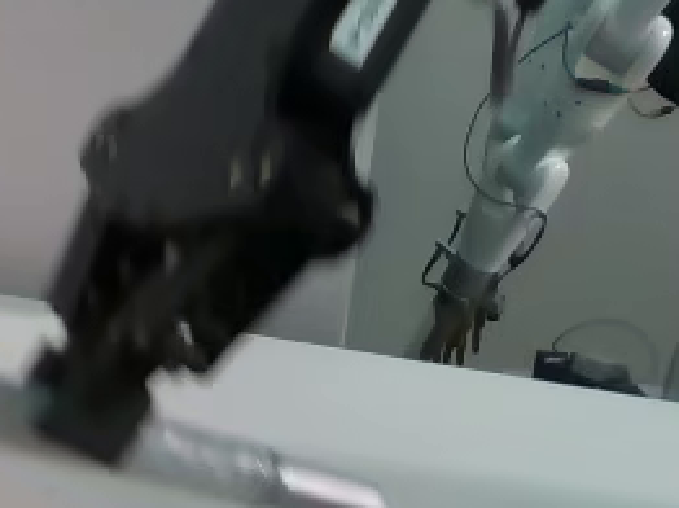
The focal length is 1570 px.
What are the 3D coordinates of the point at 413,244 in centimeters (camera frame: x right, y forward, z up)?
(10.4, 222.7, 1.3)

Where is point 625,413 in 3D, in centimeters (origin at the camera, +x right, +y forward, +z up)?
(13.1, 72.5, -7.3)

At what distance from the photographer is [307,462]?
60.9cm

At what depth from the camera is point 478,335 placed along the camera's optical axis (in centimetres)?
207.2

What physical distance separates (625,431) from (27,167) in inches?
12.41

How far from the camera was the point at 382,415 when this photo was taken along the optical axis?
26.54 inches

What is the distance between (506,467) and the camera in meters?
0.64

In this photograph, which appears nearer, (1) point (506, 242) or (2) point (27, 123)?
(2) point (27, 123)

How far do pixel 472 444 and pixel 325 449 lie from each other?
0.07m

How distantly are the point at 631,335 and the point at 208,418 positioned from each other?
166.0 cm

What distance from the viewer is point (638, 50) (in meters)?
1.83

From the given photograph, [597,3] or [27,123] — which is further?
[597,3]

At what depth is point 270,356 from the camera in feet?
2.39

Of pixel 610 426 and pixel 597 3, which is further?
pixel 597 3

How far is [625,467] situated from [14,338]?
0.894ft

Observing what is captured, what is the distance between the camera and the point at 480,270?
77.04 inches

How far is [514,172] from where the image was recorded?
6.238 ft

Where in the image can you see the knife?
[208,452]
